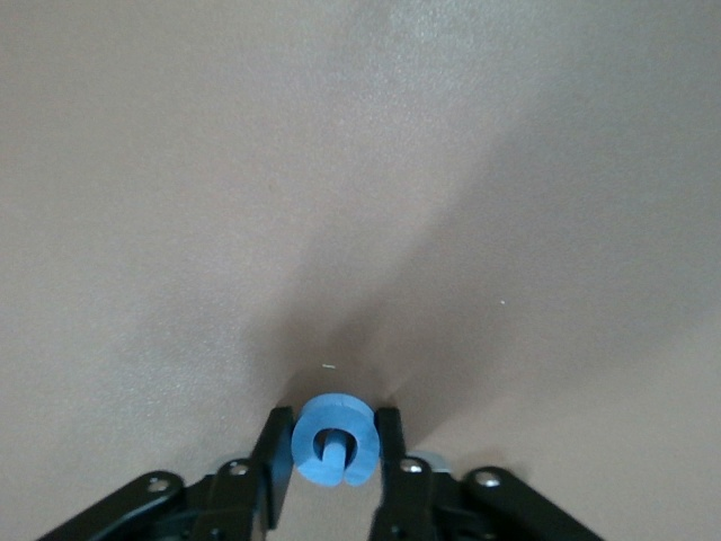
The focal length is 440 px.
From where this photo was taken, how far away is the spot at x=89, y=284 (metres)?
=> 0.154 metres
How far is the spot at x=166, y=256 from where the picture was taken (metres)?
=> 0.151 metres
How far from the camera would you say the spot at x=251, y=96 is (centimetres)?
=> 14.3 centimetres
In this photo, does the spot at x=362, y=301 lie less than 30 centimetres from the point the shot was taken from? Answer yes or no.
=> yes
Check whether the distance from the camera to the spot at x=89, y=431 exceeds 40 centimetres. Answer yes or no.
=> no
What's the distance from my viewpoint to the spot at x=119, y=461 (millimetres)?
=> 164 millimetres
